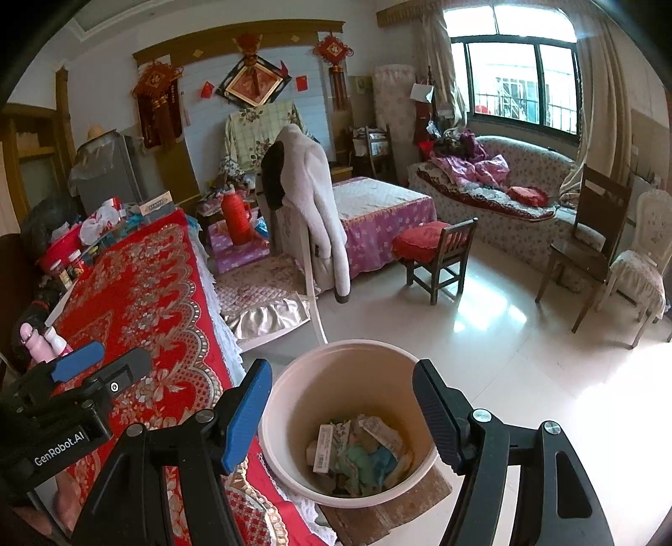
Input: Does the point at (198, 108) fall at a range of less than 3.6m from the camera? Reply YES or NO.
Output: YES
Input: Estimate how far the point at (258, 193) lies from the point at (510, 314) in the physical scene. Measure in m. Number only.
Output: 1.54
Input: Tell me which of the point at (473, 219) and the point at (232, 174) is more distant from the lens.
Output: point at (232, 174)
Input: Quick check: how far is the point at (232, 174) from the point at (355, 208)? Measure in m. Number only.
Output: 1.58
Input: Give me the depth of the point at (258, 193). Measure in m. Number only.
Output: 1.06
